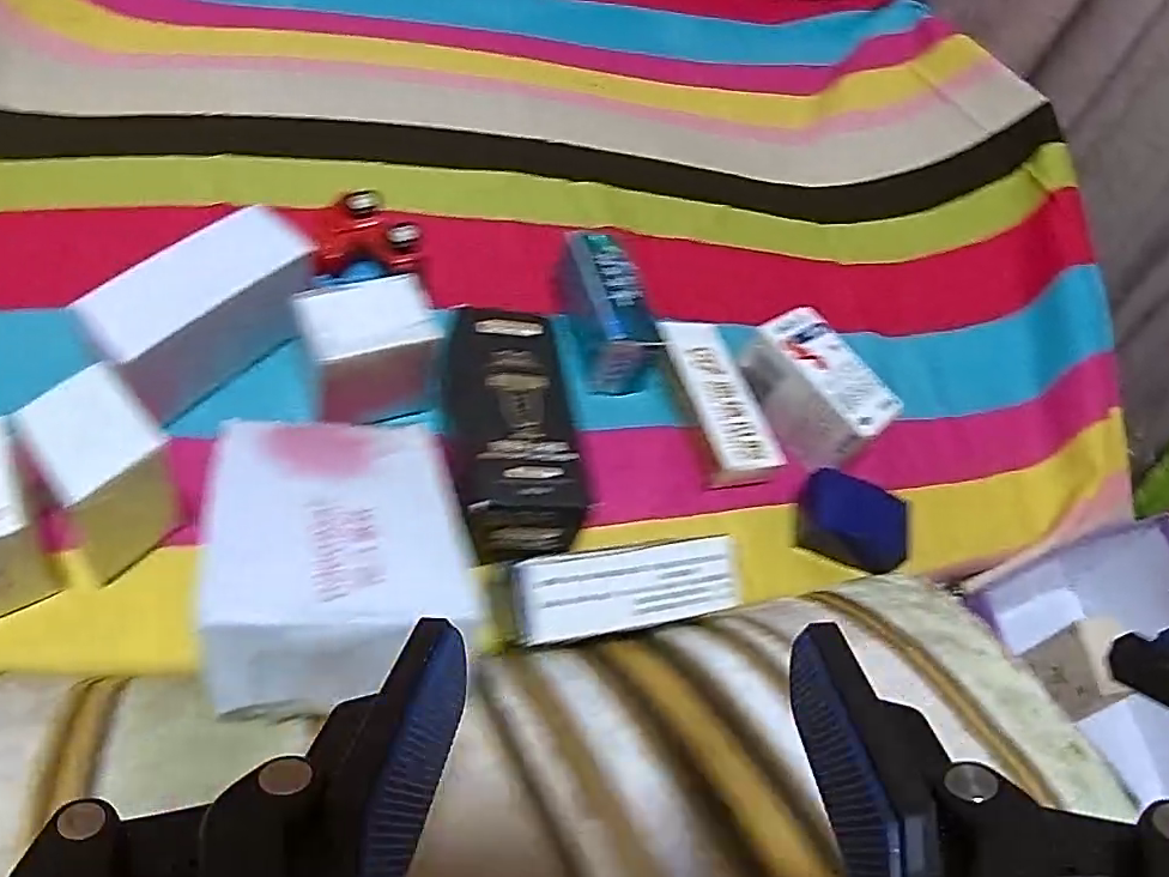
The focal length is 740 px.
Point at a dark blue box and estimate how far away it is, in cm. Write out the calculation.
Pixel: (853, 518)
Edge pixels: (838, 562), (870, 483)
Size in pixels = √((870 − 838)² + (562 − 483)²) = 85 px
True size ≈ 3.6 cm
Depth = focal length × true size / size in pixels = 740 × 3.6 / 85 = 31.3 cm
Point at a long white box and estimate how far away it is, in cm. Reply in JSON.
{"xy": [631, 590], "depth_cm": 21.4}
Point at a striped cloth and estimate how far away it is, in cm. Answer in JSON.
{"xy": [398, 8], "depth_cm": 47.4}
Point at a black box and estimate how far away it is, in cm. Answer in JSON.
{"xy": [518, 434], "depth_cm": 22.9}
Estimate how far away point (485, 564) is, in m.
0.232
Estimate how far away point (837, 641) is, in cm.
10.6
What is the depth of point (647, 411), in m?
0.312
